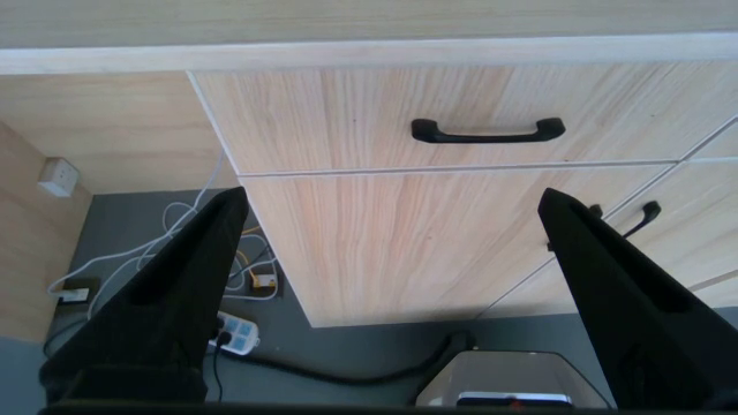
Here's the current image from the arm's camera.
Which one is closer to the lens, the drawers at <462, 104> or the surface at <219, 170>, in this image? Looks like the drawers at <462, 104>.
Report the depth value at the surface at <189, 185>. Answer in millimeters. It's 1107 mm away.
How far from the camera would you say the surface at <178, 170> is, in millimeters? Roughly 1046 mm.
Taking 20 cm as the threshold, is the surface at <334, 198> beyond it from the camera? yes
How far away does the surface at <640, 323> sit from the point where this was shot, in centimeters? That's 8 cm.
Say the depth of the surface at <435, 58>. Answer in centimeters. 24 cm from the camera.
